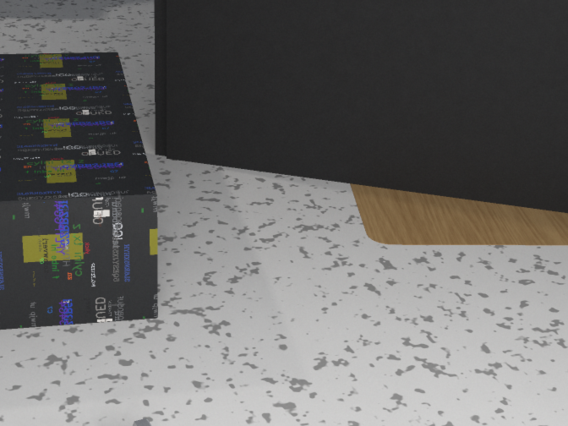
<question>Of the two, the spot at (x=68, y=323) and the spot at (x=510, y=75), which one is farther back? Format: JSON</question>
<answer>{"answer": "spot at (x=510, y=75)"}</answer>
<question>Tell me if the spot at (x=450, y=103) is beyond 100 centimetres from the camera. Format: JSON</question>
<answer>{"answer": false}</answer>
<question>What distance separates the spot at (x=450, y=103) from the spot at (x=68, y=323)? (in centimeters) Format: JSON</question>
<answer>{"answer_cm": 24.9}</answer>
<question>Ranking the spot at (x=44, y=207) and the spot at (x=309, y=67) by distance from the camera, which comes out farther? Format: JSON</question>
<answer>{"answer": "spot at (x=309, y=67)"}</answer>
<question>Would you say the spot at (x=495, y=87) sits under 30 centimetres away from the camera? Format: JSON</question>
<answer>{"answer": false}</answer>
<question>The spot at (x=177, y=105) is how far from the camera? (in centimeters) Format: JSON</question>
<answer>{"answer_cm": 64.5}</answer>
